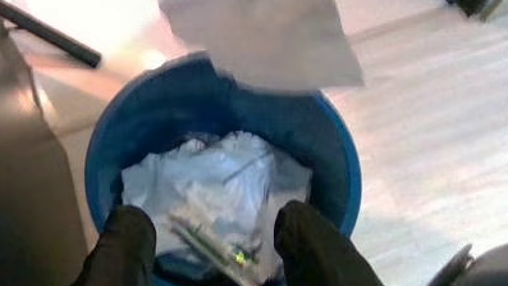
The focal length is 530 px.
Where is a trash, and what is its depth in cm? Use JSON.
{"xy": [210, 193], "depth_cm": 66.0}
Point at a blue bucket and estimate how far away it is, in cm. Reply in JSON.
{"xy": [227, 109], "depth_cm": 67.7}
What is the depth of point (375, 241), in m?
0.761
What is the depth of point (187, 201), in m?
0.648
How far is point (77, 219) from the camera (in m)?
0.772
